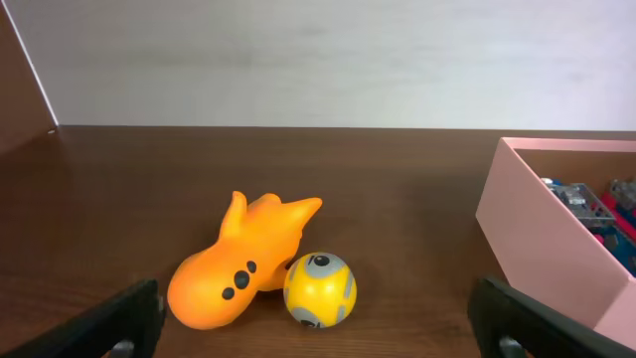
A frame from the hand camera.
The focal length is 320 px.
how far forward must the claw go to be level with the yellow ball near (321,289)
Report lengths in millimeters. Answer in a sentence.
Along the tool axis, the yellow ball near (321,289) sits beyond the tool tip by 105 mm.
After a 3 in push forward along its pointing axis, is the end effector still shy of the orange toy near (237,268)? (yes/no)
Yes
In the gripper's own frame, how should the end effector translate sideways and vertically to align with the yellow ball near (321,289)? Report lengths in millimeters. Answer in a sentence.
To center the yellow ball near (321,289) on the tool axis, the gripper moves 2 mm right and 103 mm down.
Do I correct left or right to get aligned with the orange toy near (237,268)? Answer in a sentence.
To bring the tool in line with the orange toy near (237,268), nudge it left.
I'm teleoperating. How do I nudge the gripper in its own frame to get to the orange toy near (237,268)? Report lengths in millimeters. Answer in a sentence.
In the end effector's own frame, reaching the orange toy near (237,268) takes a move of 63 mm left, 99 mm down and 123 mm forward.
